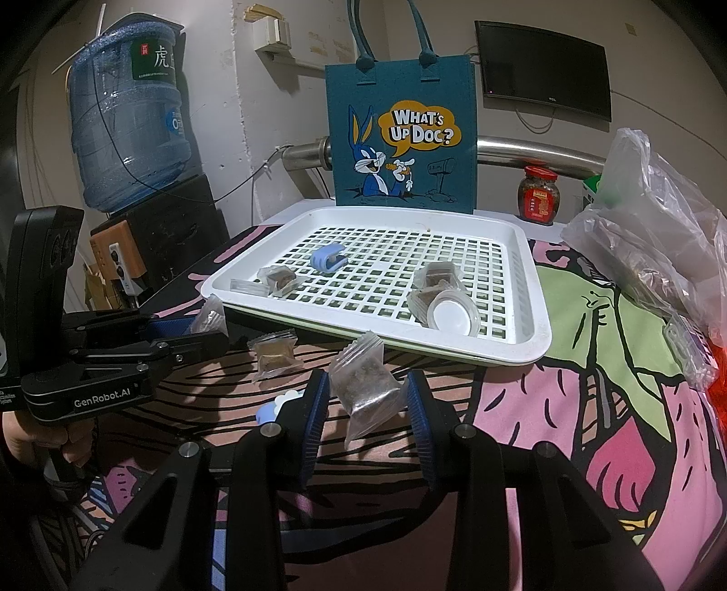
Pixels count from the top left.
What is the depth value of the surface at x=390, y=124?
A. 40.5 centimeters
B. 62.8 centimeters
A
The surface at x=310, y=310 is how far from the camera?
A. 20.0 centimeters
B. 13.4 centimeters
A
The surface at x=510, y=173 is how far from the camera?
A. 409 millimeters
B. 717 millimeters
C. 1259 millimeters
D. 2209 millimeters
C
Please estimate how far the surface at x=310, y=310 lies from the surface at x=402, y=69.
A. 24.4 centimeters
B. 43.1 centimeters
B
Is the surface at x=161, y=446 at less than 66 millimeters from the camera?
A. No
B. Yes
A
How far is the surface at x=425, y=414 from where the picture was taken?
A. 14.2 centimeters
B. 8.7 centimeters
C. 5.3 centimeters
B
